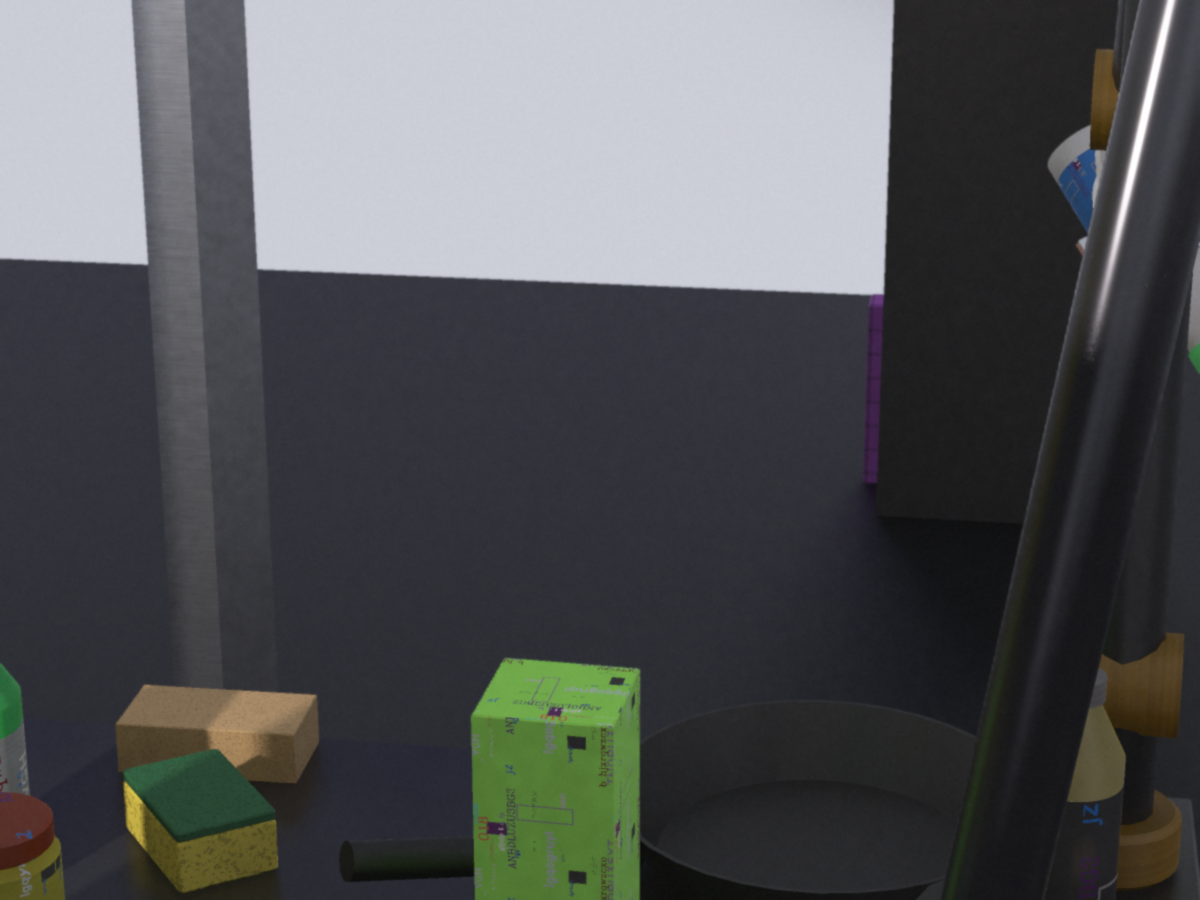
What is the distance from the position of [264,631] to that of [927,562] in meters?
1.805

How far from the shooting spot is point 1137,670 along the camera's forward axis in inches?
56.84

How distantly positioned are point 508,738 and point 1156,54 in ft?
1.447

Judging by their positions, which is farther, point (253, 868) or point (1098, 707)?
point (253, 868)

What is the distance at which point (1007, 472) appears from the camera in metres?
4.525

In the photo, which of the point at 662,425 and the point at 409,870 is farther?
the point at 662,425

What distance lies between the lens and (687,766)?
5.169ft

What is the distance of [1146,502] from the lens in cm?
142.1

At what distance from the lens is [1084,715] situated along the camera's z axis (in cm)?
114.6

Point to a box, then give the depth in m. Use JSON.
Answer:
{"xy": [224, 725], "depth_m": 1.605}

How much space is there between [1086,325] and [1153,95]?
9.9 centimetres

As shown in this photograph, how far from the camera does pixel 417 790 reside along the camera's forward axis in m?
1.596

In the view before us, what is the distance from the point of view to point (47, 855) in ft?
4.299

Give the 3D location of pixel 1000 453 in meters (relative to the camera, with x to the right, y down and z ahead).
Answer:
(0.690, 0.006, 4.516)

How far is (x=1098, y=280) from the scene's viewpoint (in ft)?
3.535

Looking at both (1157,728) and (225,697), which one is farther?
(225,697)

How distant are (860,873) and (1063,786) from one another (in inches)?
13.94

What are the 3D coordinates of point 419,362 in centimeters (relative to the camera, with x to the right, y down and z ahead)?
(-37.4, -18.1, 543.8)
